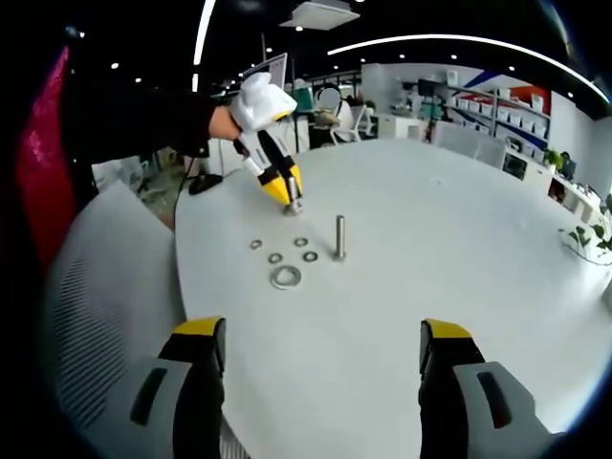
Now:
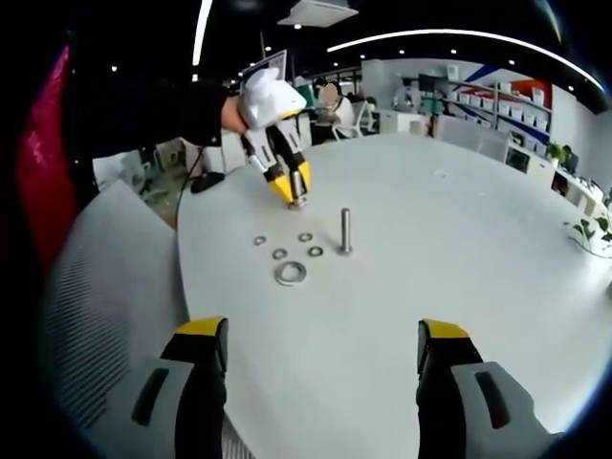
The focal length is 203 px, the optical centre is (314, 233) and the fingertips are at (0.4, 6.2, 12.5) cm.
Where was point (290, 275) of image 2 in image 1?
[285, 279]
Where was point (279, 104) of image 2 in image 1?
[272, 109]
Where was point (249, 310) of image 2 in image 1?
[245, 312]
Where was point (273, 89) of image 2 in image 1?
[267, 93]
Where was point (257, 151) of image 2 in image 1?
[252, 153]
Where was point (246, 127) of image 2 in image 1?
[239, 131]
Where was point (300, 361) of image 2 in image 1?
[294, 362]
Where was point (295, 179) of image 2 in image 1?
[291, 183]
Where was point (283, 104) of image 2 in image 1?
[275, 109]
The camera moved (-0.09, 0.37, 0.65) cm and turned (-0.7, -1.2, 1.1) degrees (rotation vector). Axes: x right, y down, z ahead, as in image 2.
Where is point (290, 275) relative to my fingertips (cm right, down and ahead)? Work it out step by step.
Match in image 1: (285, 279)
Lens distortion: small
Without the rotation = (285, 279) rotated by (0.7, 1.2, -1.1) degrees = (290, 277)
Disparity in y = 277 - 275 = 2 px, too small to triangulate
Depth by eye ≈ 22.5 cm
Right of the camera ≈ -2.8 cm
Down from the camera ≈ 4.8 cm
From the fingertips = (right, down, depth) - fingertips = (-2.8, 4.8, 22.5) - (0.4, 6.2, 12.5) = (-3.2, -1.4, 10.0) cm
Between the fingers? no
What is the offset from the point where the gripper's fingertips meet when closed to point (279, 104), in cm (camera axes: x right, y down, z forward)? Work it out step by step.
Match in image 1: (272, 109)
Lens distortion: too large to triangulate
Depth by eye ≈ 21.2 cm
Right of the camera ≈ -4.4 cm
Down from the camera ≈ -15.9 cm
From the fingertips = (right, down, depth) - fingertips = (-4.4, -15.9, 21.2) - (0.4, 6.2, 12.5) = (-4.8, -22.1, 8.7) cm
Between the fingers? no
